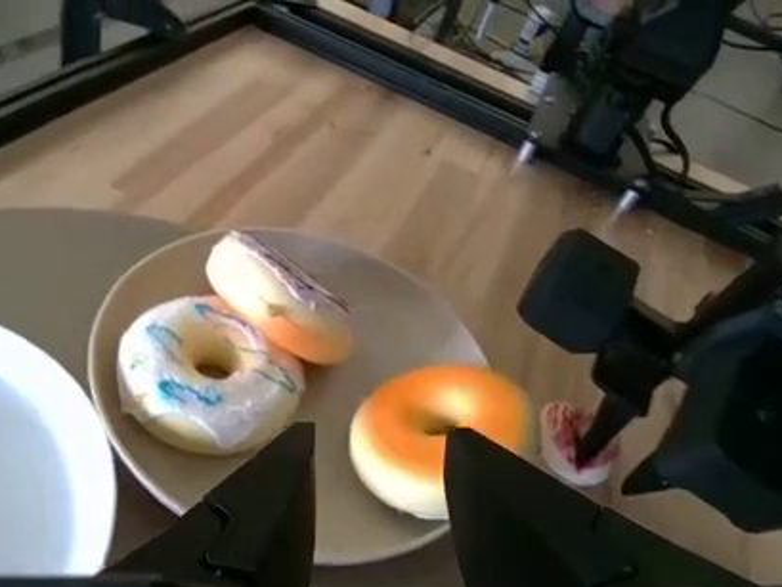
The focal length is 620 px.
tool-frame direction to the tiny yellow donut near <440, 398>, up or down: down
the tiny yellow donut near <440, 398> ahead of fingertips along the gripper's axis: 16 cm
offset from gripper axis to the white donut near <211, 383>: left: 6 cm and down: 5 cm
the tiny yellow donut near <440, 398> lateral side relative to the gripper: right
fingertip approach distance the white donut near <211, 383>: 15 cm
